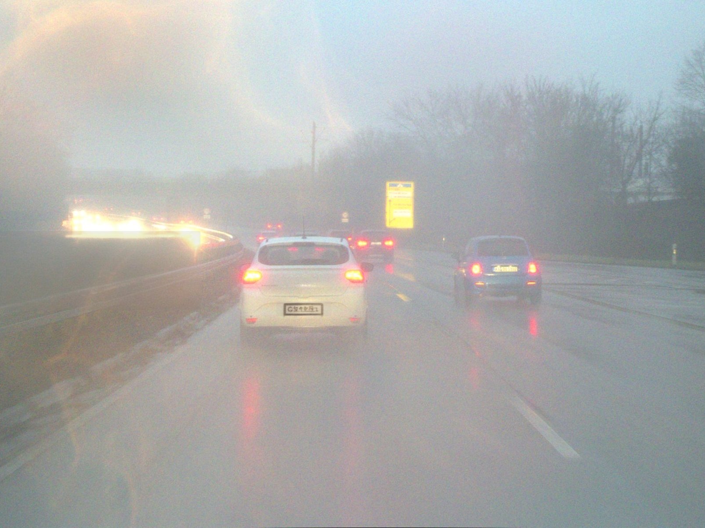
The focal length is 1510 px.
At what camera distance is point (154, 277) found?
28.8 m

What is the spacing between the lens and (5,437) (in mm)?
11066

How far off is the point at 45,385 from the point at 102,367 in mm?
2217

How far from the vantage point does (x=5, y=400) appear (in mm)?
13097

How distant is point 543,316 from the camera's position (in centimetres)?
3064

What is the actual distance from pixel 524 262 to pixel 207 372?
42.3 feet

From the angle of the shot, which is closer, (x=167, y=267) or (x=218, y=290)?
(x=218, y=290)

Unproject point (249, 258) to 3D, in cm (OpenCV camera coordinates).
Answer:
(-131, -7, 1907)

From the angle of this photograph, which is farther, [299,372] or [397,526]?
[299,372]

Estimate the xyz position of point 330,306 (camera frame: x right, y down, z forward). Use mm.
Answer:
(-276, 533, 19112)

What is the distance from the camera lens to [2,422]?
1157cm

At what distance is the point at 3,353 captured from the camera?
54.9 ft

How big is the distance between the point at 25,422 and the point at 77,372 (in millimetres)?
3833

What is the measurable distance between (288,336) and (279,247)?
113 cm

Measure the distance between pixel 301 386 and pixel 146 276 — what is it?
9.09 m

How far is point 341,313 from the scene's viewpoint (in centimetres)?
1911

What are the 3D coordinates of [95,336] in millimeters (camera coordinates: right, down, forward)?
(-3436, 963, 20249)

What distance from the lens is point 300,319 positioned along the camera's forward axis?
62.4 ft

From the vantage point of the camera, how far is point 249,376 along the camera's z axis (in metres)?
19.0

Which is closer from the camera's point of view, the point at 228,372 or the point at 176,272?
the point at 228,372

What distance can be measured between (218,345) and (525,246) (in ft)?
42.7

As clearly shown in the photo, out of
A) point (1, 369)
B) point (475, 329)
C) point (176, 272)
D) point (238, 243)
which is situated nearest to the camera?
point (1, 369)

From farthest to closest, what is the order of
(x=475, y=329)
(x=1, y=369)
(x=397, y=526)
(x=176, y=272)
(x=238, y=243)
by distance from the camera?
(x=176, y=272), (x=475, y=329), (x=238, y=243), (x=1, y=369), (x=397, y=526)
